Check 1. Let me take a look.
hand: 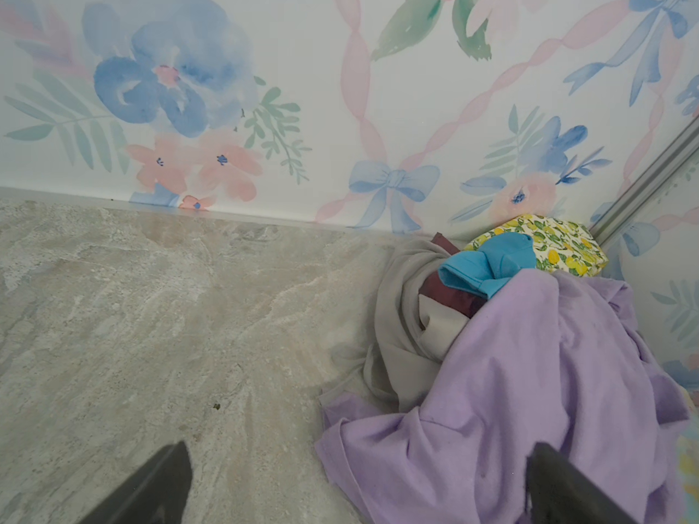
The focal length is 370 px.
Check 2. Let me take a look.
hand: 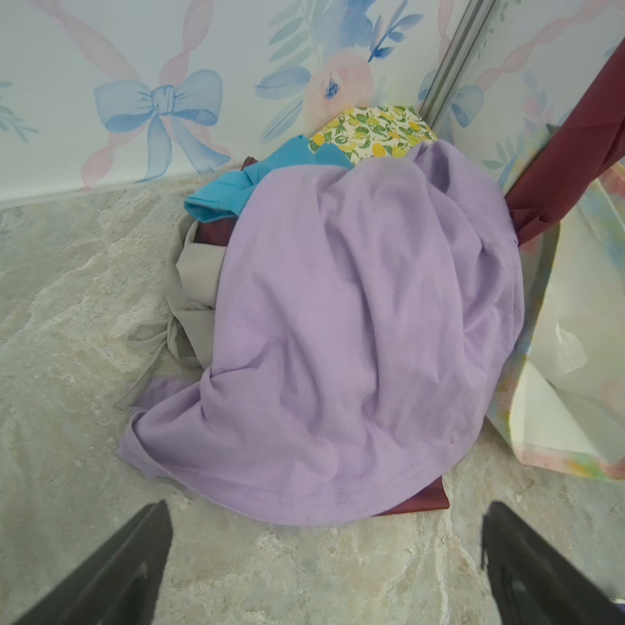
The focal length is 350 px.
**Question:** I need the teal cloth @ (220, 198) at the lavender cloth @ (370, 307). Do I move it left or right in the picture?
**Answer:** Right

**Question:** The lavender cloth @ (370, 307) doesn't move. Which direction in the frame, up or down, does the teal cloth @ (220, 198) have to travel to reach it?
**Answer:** Down

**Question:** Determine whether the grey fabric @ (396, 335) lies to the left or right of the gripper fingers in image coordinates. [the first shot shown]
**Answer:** Right

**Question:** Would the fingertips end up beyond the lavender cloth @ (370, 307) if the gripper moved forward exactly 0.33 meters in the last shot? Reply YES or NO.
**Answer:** YES

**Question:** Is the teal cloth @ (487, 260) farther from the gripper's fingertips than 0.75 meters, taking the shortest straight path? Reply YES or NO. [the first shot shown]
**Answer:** NO

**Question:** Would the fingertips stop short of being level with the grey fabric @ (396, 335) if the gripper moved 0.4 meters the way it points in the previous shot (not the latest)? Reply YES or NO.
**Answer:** NO

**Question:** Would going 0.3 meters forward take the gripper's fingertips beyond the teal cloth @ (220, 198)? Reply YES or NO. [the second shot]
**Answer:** YES

